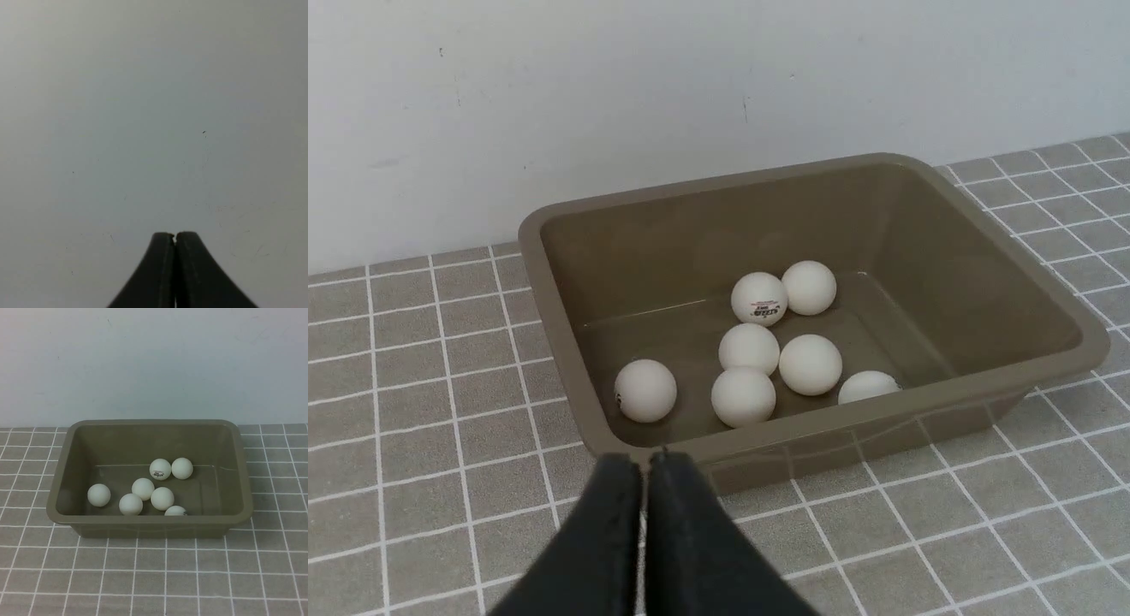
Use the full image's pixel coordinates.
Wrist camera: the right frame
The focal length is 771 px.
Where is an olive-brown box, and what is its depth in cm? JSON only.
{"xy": [1069, 351], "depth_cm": 41.4}
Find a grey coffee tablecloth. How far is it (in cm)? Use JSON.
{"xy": [332, 411], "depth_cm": 49.6}
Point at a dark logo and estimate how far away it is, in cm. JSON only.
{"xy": [761, 312], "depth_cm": 54.7}
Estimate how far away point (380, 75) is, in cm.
51.0
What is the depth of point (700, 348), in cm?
54.4
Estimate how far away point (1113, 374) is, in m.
0.543
